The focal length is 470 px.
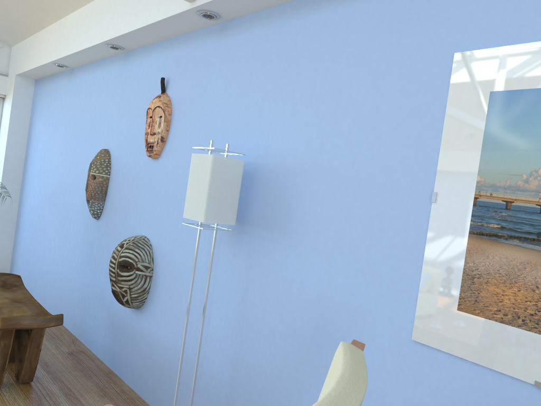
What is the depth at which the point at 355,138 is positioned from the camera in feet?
5.86

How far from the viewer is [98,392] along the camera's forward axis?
2.79m

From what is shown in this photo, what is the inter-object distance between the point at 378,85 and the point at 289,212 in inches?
25.0

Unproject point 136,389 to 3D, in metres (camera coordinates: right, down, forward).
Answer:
(-0.82, 1.14, 2.87)

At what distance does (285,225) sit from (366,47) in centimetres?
79

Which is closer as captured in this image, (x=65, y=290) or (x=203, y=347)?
(x=203, y=347)

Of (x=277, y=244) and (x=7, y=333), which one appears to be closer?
(x=277, y=244)

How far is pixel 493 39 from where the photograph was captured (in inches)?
56.1

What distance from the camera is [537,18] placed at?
1339mm

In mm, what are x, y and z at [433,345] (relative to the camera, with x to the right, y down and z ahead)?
(511, 448, 1468)

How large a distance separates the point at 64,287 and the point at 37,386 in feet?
4.21

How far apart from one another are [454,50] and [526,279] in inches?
29.5

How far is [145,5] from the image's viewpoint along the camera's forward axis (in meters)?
2.81

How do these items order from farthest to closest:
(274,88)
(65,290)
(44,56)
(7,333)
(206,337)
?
(44,56) > (65,290) > (7,333) > (206,337) > (274,88)

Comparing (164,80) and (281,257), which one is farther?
(164,80)

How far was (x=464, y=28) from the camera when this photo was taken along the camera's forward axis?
4.92 feet

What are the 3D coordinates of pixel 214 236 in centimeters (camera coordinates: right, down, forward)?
(-26, 16, 220)

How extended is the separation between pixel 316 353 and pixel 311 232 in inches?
18.7

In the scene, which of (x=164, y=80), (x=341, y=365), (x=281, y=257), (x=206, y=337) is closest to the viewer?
(x=341, y=365)

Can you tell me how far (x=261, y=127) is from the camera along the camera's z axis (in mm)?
2209

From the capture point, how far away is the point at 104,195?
11.4 ft

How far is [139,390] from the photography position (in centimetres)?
283

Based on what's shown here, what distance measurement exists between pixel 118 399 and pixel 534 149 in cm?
253
